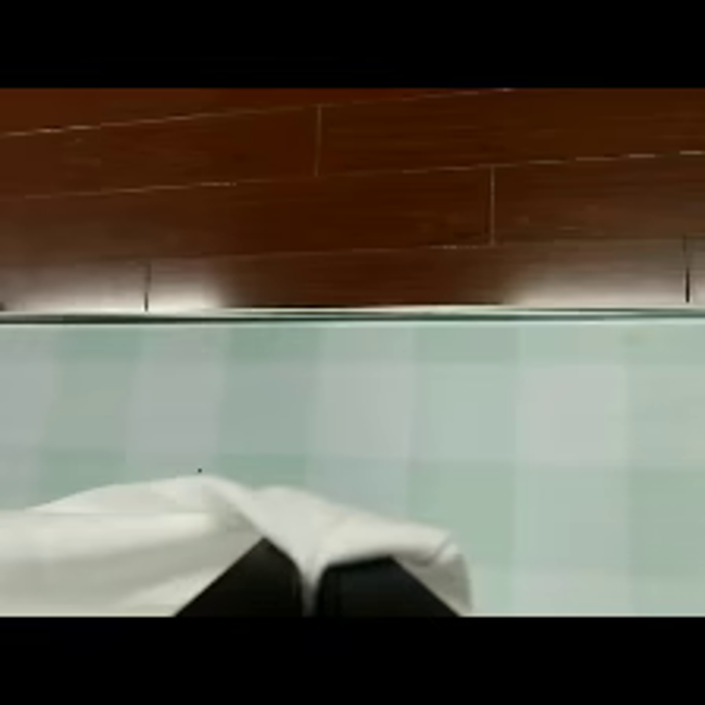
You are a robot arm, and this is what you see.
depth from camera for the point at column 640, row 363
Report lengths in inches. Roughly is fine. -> 11
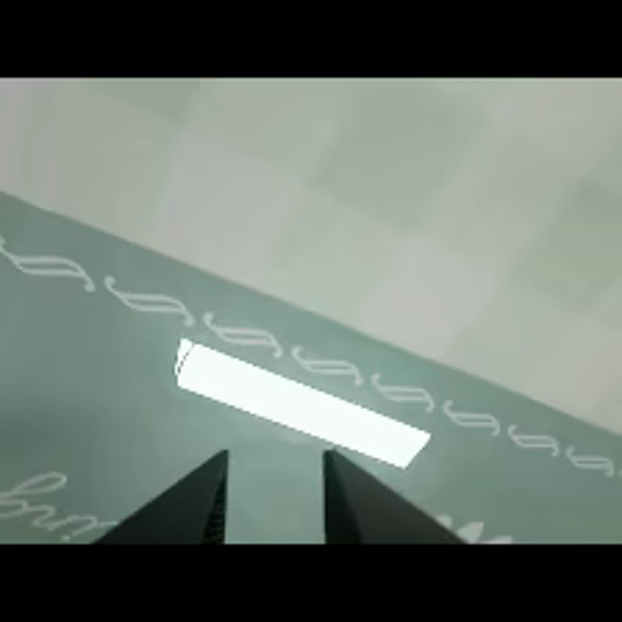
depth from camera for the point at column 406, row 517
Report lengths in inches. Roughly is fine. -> 6
